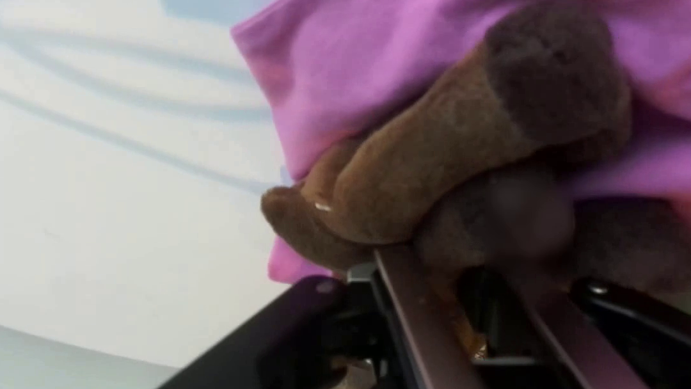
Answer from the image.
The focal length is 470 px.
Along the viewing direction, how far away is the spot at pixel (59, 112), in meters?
It's 0.212 meters away.
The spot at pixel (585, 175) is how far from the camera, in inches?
Estimated at 5.1 inches.
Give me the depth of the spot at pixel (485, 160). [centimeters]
The spot at pixel (485, 160) sits about 11.2 centimeters away.
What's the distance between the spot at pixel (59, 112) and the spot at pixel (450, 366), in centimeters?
About 20.9 centimeters apart.
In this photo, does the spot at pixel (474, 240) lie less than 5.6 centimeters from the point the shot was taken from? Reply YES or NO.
NO
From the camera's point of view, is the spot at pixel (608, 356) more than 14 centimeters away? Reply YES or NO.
NO
